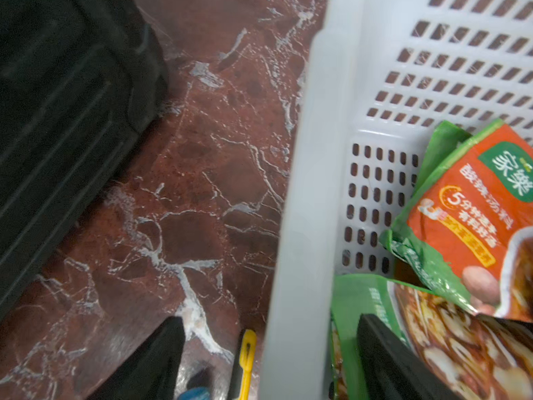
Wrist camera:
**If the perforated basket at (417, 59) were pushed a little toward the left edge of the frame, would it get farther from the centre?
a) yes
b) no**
b) no

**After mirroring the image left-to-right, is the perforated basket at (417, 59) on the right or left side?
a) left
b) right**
a) left

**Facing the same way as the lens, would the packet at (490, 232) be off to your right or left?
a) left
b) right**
b) right

